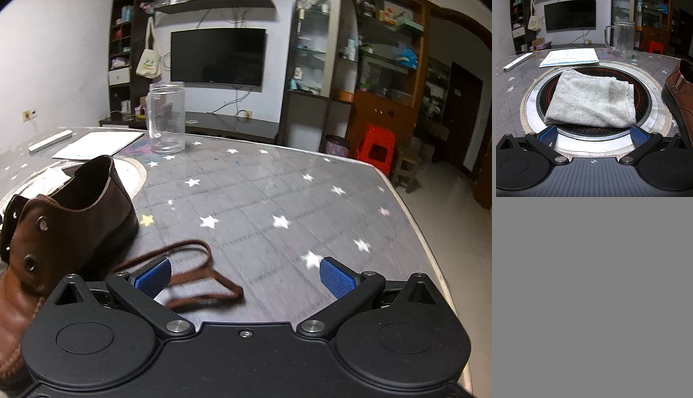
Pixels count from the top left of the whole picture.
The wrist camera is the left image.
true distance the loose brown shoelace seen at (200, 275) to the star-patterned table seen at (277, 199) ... 16.4 cm
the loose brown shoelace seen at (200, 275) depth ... 19.9 cm
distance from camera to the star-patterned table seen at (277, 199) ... 32.0 cm
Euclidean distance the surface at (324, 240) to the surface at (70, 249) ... 26.5 cm
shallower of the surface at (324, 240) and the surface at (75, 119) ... The surface at (324, 240)
